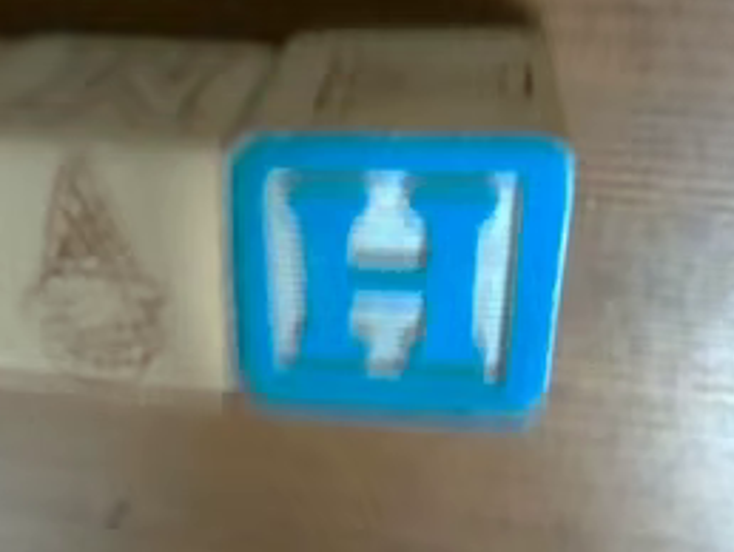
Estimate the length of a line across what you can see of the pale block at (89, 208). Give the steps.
Physical span: about 4.1 cm
Opposite edges: (79, 380), (99, 39)
Span in the image = sqrt((99 - 79)^2 + (380 - 39)^2) = 342 px
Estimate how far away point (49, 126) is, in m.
0.091
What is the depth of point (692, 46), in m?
0.101
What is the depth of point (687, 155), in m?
0.107
